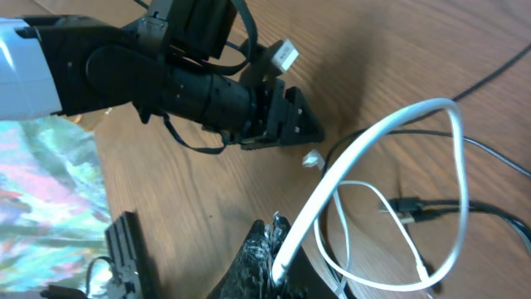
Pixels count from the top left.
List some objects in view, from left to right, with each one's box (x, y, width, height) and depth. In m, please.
- black cable: [322, 129, 209, 50], 0.259 m
- black cable connector: [380, 197, 44, 16], 0.294 m
- black cable: [403, 44, 128, 81], 0.301 m
- black cable connector: [410, 208, 38, 15], 0.282 m

